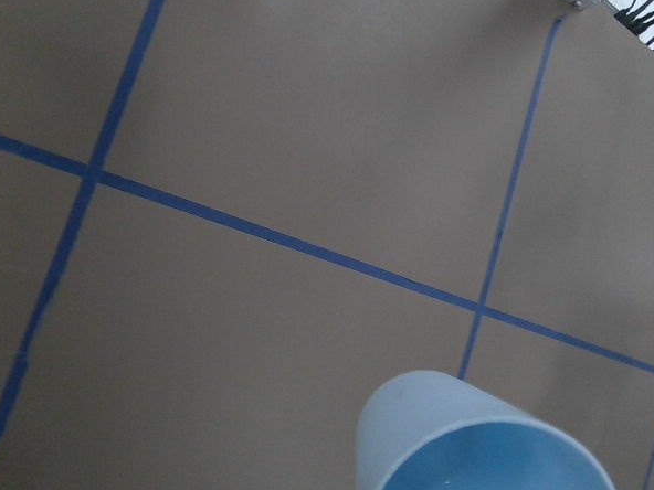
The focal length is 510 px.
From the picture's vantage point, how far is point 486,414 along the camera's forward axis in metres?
0.181

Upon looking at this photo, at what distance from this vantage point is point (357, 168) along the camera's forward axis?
0.479 meters

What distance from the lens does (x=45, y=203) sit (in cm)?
36.4

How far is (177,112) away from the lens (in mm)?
404

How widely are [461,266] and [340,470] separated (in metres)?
0.237

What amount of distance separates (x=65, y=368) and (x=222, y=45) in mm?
277

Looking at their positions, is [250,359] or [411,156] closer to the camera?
[250,359]

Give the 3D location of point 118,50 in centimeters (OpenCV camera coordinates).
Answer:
(-15.4, -14.5, 38.4)

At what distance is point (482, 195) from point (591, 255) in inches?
7.62

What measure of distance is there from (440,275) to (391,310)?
0.068 meters

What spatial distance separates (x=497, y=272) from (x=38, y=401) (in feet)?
1.472

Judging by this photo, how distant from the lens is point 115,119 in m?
0.384

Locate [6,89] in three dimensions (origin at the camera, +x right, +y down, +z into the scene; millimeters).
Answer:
(-219, -106, 352)

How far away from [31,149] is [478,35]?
436 millimetres

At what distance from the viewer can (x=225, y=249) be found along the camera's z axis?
0.424m

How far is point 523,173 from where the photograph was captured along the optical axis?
57.7 cm

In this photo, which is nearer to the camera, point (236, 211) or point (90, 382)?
point (90, 382)

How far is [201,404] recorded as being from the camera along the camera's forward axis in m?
0.418

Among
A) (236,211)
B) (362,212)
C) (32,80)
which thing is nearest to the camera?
(32,80)

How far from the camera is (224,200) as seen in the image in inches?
16.65

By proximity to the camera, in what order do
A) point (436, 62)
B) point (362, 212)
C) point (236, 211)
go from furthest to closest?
point (436, 62) > point (362, 212) > point (236, 211)

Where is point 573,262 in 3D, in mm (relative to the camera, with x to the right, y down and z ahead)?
(298, 21, 620)

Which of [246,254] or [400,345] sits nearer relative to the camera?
[246,254]
